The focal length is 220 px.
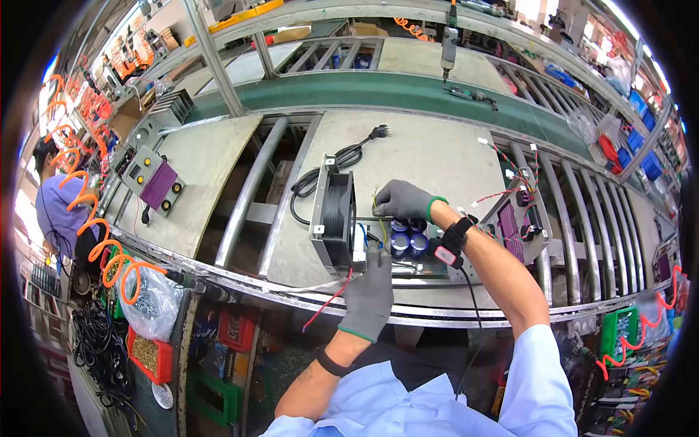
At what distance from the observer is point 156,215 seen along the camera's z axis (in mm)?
593

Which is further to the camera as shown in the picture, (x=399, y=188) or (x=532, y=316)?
(x=399, y=188)

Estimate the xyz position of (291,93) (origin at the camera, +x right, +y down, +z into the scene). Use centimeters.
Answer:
(-27.7, -56.2, 82.9)

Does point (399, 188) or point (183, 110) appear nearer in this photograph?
point (399, 188)

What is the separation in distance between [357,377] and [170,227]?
74.4cm

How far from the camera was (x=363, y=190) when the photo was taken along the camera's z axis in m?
0.557

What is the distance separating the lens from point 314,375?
0.304m

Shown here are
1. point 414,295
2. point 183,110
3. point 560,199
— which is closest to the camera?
point 414,295

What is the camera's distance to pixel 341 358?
30.3cm

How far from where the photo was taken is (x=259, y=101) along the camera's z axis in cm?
82.4

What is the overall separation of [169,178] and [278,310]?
2.490 feet

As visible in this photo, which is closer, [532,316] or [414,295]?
[532,316]

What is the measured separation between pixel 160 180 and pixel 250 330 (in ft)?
2.137

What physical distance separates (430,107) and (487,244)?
24.80 inches

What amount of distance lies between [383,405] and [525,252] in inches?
17.29

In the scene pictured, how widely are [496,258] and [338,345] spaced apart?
27.3 cm

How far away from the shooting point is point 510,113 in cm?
70.8

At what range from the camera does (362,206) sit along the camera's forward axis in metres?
0.529

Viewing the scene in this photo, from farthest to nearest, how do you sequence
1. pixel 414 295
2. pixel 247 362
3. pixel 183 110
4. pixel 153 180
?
pixel 183 110 → pixel 247 362 → pixel 153 180 → pixel 414 295

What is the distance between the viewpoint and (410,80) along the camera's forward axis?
0.823m

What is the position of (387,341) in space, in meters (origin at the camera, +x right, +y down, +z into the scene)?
(0.096, 0.355, 0.603)

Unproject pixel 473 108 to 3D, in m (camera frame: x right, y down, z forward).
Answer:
(0.467, -0.454, 0.712)

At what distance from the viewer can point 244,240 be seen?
1.040 m
